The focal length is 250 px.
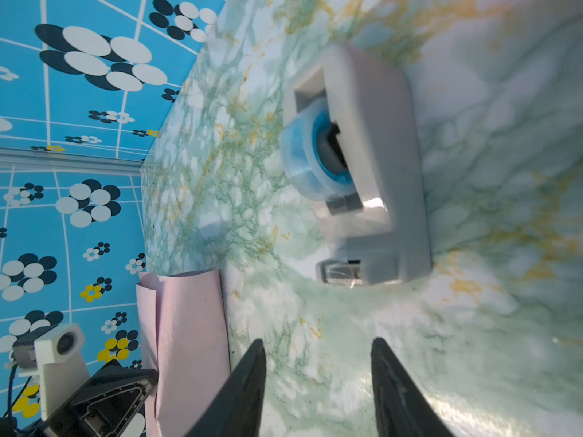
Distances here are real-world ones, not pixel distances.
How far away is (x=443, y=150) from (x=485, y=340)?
87 millimetres

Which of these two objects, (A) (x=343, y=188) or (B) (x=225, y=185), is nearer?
(A) (x=343, y=188)

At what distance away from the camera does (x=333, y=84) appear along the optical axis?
10.7cm

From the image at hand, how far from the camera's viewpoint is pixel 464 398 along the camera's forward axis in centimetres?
11.3

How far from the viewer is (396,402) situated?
2.39 inches

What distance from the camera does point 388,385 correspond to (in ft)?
0.22

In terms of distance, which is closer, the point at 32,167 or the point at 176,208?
the point at 176,208

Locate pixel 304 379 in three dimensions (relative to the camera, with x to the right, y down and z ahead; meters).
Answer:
(0.012, 0.129, 0.212)

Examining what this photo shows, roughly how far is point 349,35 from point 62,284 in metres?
0.95

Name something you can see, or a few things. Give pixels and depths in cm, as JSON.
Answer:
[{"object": "grey tape dispenser", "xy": [375, 151], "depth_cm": 10.5}, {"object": "blue-cored tape roll", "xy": [303, 159], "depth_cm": 10.8}]

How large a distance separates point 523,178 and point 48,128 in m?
0.89

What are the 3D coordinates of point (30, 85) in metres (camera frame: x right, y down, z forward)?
(-0.480, -0.233, 0.508)

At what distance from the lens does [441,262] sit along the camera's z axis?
118mm

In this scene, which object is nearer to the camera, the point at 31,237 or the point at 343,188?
the point at 343,188

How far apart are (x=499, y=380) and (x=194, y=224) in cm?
41.7

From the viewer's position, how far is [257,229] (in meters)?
0.27

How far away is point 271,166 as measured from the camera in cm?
23.8

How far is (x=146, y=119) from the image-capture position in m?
0.64
